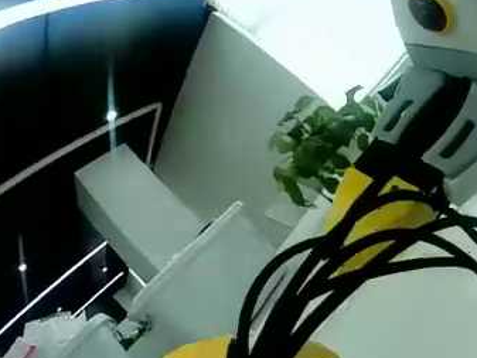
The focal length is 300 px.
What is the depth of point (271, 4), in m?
2.315
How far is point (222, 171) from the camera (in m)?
3.711
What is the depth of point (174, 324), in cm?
61.2
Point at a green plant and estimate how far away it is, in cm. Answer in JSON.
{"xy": [319, 139], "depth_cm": 84.2}
